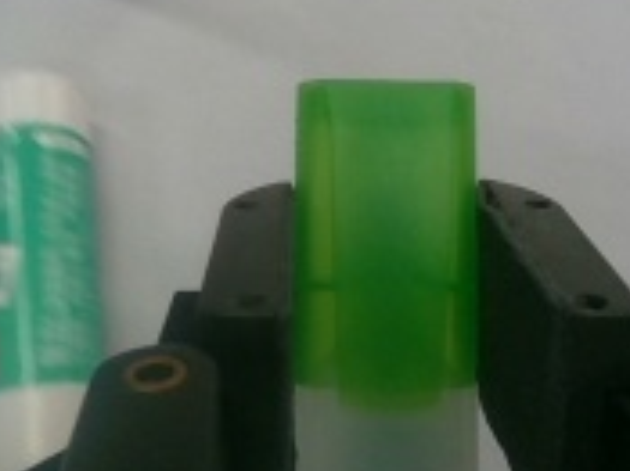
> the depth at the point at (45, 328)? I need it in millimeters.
Looks like 148 millimeters.
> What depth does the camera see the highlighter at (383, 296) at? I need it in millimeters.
About 93 millimeters.
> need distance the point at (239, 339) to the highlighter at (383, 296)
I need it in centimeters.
roughly 2.3 centimeters
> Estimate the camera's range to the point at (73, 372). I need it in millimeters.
148 millimeters, roughly.
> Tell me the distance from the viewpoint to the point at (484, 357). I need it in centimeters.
Estimated at 9.4 centimeters.
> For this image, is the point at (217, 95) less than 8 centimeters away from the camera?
no
